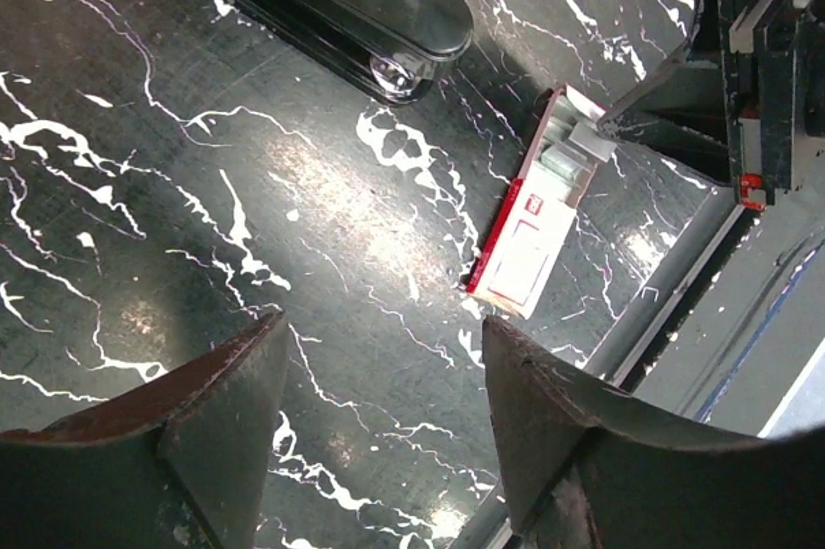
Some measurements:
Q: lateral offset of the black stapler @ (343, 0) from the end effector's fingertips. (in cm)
1.6 centimetres to the left
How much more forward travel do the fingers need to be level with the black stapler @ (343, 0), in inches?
Approximately 4.5 inches
